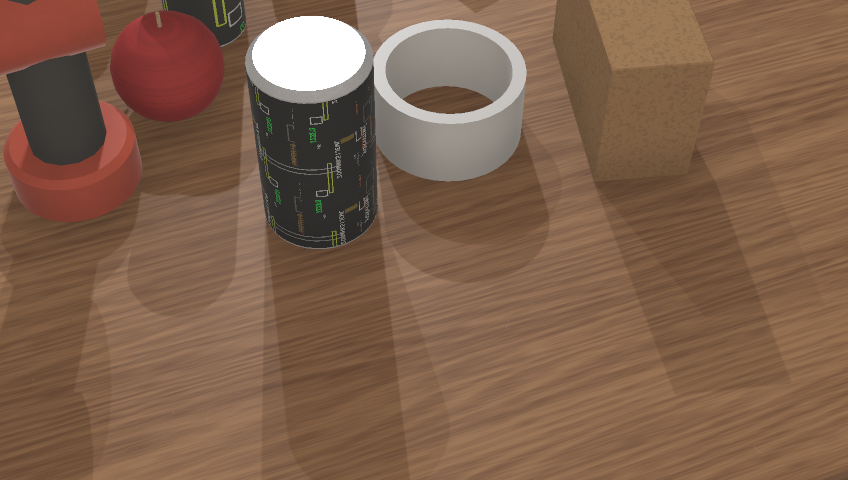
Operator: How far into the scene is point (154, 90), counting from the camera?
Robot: 0.730 metres
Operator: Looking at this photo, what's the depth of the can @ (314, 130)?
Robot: 0.629 metres
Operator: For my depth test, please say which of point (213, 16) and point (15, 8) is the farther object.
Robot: point (213, 16)
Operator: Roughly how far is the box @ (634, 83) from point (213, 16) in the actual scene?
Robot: 0.280 metres
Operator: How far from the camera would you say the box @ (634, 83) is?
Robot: 0.683 metres
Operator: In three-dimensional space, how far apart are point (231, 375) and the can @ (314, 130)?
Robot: 0.137 metres
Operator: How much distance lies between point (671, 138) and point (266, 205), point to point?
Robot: 0.238 metres
